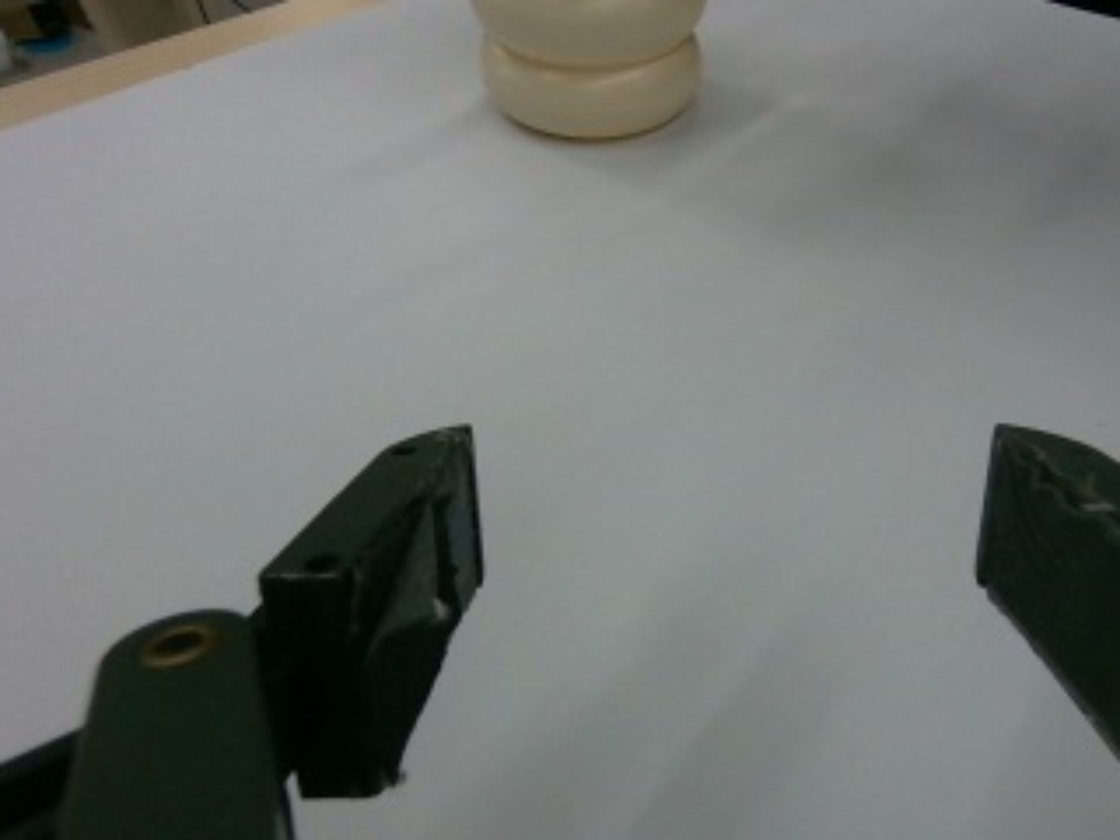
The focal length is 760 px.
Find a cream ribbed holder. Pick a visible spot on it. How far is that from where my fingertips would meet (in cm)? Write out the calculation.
Where the fingertips would meet: at (737, 470), depth ≈ 11.4 cm
Cream ribbed holder: at (593, 61), depth ≈ 31.1 cm
Forward = object depth − fingertip depth = 31.1 − 11.4 = 19.7 cm
Right of the fingertips ≈ -4.2 cm
Down from the fingertips ≈ -15.5 cm
Straight-line distance = √(forward² + right² + down²) = √(19.7² + (-4.2)² + (-15.5)²) = 25.4 cm
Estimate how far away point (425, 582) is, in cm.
8.2
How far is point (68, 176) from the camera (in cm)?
31.1
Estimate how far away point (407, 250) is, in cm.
28.8
